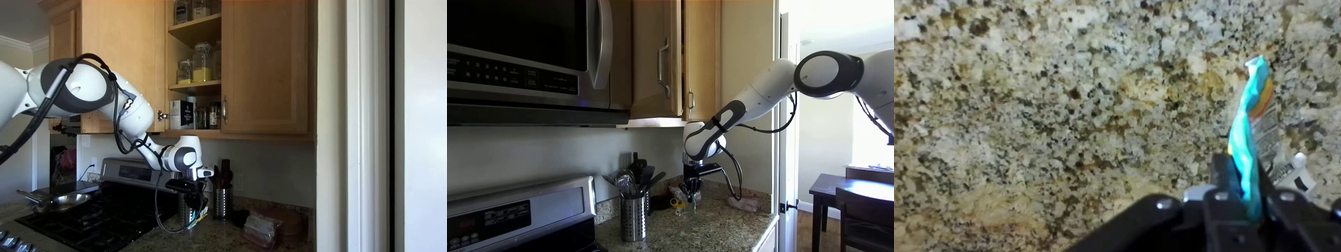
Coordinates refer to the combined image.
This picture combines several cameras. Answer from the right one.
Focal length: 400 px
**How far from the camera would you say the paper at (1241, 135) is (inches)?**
5.8 inches

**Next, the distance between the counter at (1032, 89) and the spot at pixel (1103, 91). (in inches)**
2.2 inches

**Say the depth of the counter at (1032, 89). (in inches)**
12.6 inches

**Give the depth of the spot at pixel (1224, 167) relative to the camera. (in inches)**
5.8 inches

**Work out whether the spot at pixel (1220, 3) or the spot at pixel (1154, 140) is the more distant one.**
The spot at pixel (1154, 140)

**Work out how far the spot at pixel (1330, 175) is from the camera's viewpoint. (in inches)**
12.5 inches

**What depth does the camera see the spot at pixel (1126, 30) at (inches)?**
11.5 inches

